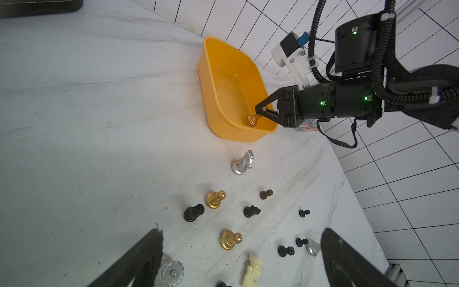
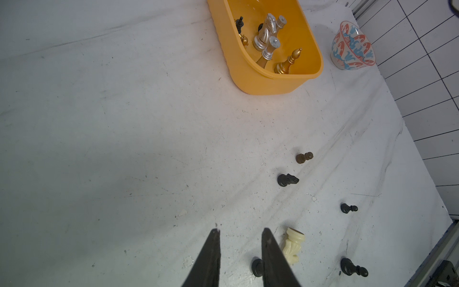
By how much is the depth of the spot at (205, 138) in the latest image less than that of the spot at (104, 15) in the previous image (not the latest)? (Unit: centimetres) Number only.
8.7
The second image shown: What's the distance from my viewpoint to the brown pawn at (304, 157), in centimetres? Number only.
26.5
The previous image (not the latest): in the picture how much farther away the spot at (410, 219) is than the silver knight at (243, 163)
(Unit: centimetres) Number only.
22.3
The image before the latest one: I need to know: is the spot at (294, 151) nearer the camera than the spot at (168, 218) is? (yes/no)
no
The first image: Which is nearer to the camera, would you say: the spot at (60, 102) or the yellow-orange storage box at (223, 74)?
spot at (60, 102)
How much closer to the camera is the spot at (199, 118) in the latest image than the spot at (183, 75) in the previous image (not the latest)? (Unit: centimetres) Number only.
13.4
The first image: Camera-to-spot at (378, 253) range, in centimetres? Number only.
50.4
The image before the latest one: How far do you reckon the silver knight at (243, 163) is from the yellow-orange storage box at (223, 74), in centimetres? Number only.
25.7
